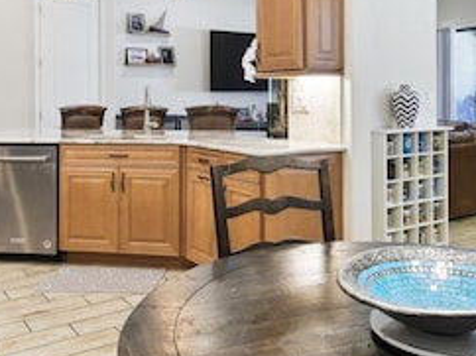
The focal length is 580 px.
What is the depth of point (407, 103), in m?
4.00
